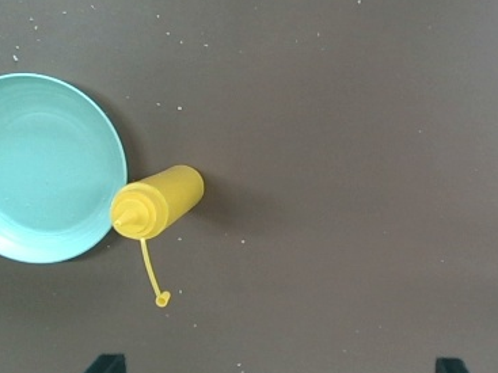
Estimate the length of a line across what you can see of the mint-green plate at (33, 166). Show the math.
Real size: about 19.6 cm
Opposite edges: (1, 253), (58, 80)
Size in the image = sqrt((58 - 1)^2 + (253 - 80)^2) = 182 px
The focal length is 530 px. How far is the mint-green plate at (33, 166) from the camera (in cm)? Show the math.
Depth = focal length * real size / size in the image = 530 * 19.6 / 182 = 57.1 cm
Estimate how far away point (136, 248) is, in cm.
57.6
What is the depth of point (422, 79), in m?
0.54
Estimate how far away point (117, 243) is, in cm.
57.5
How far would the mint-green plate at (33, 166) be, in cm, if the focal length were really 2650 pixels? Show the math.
Depth = focal length * real size / size in the image = 2650 * 19.6 / 182 = 285.4 cm
